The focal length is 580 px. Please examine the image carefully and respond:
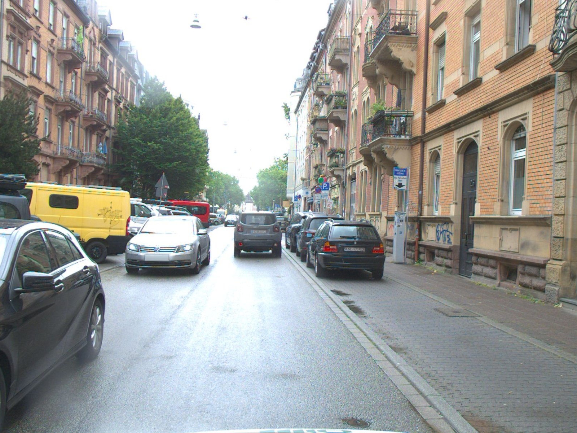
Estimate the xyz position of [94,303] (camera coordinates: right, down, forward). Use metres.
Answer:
(-1.99, 0.84, 5.92)

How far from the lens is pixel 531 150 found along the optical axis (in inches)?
488

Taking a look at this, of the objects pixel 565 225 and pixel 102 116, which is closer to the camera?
pixel 565 225

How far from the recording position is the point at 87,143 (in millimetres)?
48811

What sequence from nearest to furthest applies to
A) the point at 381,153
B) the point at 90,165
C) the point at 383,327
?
the point at 383,327 → the point at 381,153 → the point at 90,165

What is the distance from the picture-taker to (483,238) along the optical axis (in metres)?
14.7

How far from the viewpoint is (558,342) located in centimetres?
734

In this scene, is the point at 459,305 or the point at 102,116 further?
the point at 102,116

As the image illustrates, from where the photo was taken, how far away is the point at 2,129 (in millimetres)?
24637

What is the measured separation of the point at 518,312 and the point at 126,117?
1929 inches

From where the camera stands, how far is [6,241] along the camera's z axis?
4594 mm

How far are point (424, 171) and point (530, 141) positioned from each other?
24.5 ft

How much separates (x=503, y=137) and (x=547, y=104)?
206cm

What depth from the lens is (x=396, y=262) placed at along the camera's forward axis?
64.6 feet

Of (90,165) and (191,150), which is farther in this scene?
(191,150)

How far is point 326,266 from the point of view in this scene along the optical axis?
48.0 feet

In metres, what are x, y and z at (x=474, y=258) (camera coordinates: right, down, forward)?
(4.78, 1.04, 15.14)

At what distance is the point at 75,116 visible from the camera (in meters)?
43.5

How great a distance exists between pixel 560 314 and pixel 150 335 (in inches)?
256

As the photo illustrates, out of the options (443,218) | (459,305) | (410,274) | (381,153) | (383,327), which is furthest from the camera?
(381,153)

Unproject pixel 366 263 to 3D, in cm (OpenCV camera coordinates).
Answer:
(189, 109, 1426)

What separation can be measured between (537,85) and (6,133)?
21362mm

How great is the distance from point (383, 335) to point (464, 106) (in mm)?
10450
